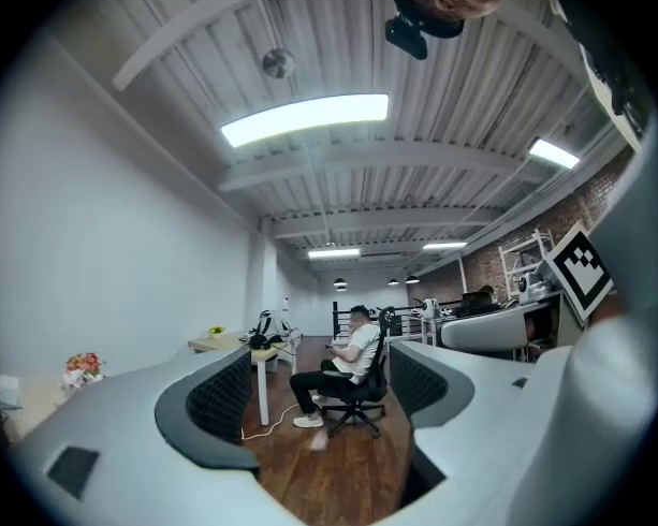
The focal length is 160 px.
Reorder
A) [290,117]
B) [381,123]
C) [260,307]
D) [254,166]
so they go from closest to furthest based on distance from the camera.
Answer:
1. [290,117]
2. [381,123]
3. [254,166]
4. [260,307]

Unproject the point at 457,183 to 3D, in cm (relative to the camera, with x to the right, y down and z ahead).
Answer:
(226.2, -141.7, 226.1)

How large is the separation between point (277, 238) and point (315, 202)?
1.35 meters

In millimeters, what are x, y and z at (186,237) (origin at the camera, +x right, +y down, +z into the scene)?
(-1600, -294, 1456)

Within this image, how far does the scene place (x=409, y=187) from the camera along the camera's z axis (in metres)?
2.51

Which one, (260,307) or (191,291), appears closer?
(191,291)

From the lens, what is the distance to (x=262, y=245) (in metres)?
3.01

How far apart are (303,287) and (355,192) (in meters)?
3.52

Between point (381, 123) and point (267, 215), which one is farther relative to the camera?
point (267, 215)

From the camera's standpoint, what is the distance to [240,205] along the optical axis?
2462 mm

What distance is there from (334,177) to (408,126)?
4.018 ft

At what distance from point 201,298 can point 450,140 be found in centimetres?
373.4

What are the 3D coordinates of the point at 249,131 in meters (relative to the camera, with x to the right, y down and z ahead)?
(-0.581, -0.981, 0.938)

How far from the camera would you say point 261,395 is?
3.492ft

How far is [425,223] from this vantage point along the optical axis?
300.5cm

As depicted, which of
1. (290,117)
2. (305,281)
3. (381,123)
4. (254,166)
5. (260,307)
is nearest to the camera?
(290,117)

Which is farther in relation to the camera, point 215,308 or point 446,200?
point 446,200

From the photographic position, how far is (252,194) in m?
2.49

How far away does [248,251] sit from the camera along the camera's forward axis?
2.77 metres

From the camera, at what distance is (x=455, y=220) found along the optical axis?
291.5cm

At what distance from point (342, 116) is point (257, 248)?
2.68 metres

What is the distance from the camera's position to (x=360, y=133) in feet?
5.20

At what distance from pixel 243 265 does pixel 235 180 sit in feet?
4.58
